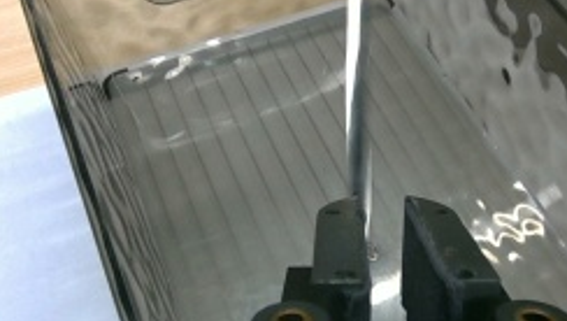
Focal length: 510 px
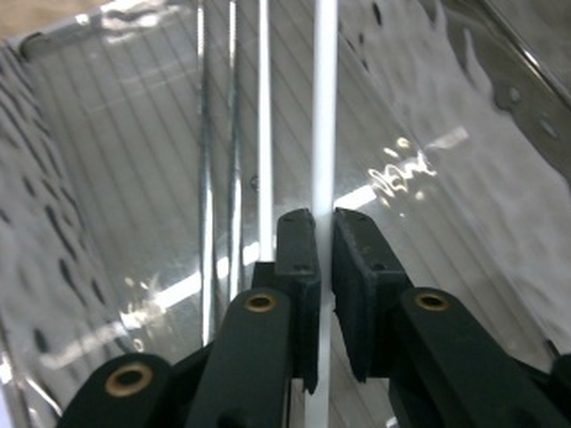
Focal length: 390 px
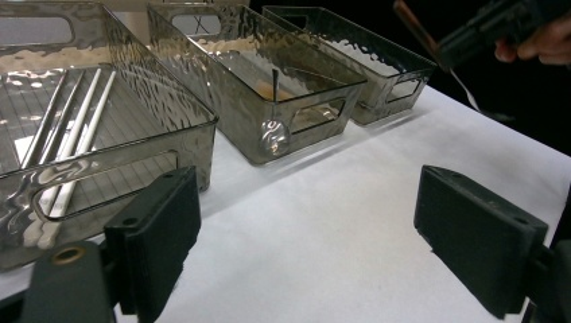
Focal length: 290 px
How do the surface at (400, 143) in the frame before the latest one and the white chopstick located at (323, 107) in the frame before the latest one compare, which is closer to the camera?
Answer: white chopstick located at (323, 107) in the frame before the latest one
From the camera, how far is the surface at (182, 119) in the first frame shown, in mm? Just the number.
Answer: 232
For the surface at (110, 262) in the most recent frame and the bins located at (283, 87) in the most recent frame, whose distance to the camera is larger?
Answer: bins located at (283, 87) in the most recent frame
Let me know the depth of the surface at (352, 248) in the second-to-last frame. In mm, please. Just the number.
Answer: 81
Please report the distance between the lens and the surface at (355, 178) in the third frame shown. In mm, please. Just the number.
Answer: 321
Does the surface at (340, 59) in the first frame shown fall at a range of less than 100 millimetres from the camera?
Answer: no
